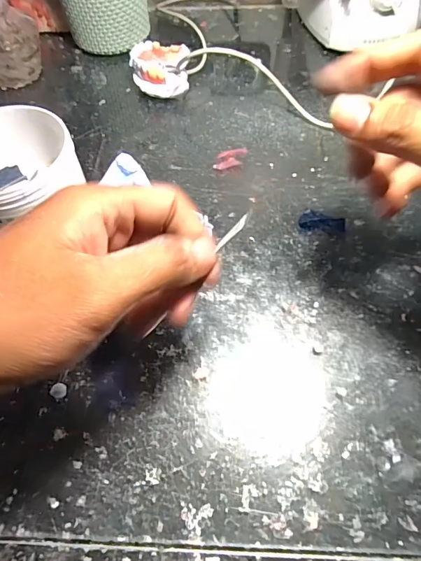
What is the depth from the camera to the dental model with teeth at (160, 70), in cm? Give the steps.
Edge pixels: (129, 62), (187, 62)
Actual size across the view ~ 5.8 cm
Apparent size = 187 - 129 = 58 px
Focal length ~ 390 px
Depth = focal length * actual size / apparent size = 390 * 5.8 / 58 = 39.0 cm
